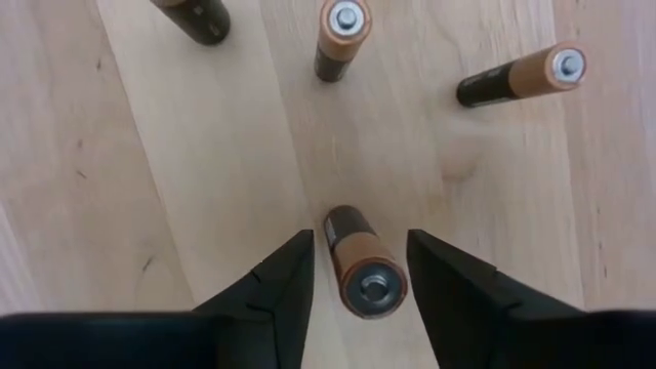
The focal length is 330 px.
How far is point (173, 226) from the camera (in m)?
0.113
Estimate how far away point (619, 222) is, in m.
0.126
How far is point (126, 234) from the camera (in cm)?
11.2
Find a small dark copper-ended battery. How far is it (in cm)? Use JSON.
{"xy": [372, 281], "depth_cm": 7.3}
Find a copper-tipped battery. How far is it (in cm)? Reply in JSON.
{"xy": [547, 72], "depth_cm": 6.8}
